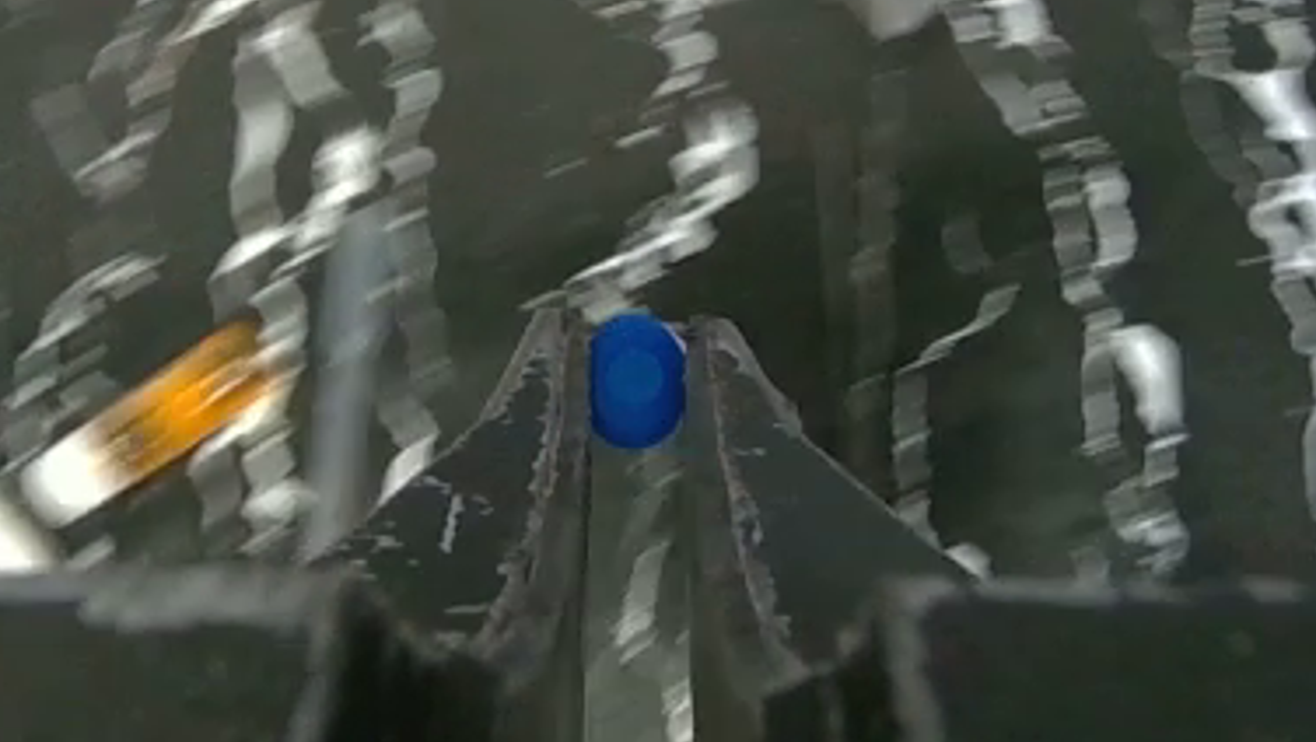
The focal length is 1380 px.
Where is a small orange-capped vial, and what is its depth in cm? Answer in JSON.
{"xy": [215, 393], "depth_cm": 37.9}
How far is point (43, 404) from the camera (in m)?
0.391
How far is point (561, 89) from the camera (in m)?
0.391
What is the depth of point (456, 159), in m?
0.390
